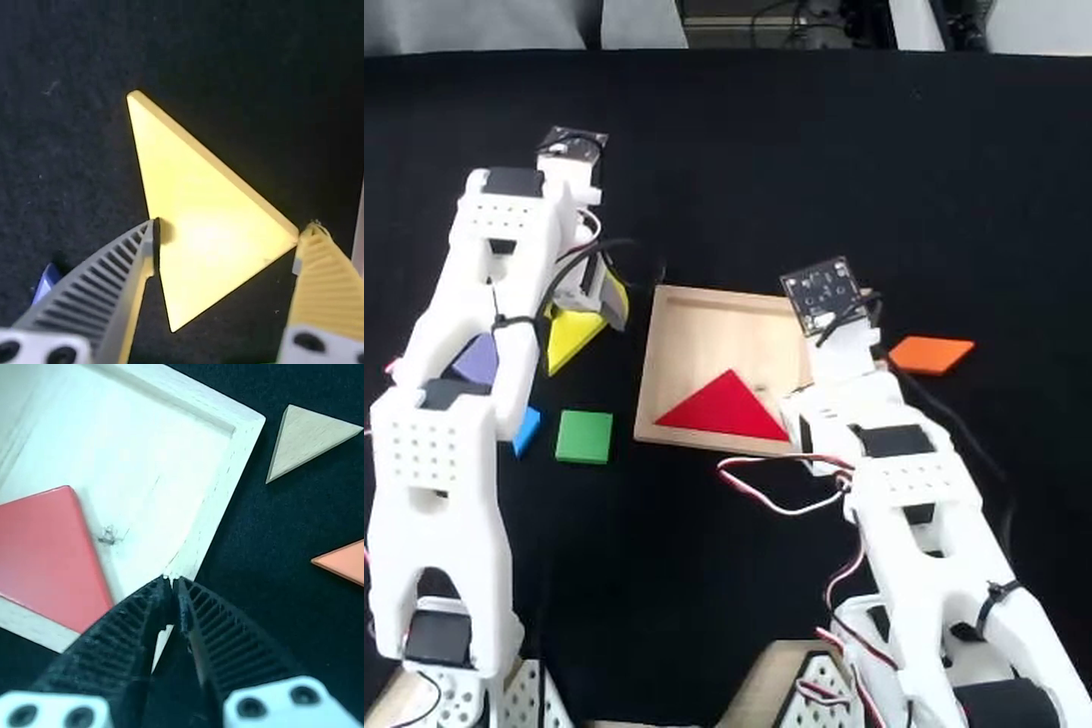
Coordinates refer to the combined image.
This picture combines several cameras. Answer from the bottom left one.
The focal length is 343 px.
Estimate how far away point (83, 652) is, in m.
0.093
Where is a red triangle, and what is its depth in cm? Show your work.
Location: (30, 554)
Edge pixels: (9, 503), (45, 617)
Size in the image = sqrt((45 - 9)**2 + (617 - 503)**2) = 120 px
Physical size ~ 5.0 cm
Distance from the camera = focal length * physical size / size in the image = 343 * 5.0 / 120 = 14.3 cm
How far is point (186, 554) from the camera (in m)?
0.149
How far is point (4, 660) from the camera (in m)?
0.144
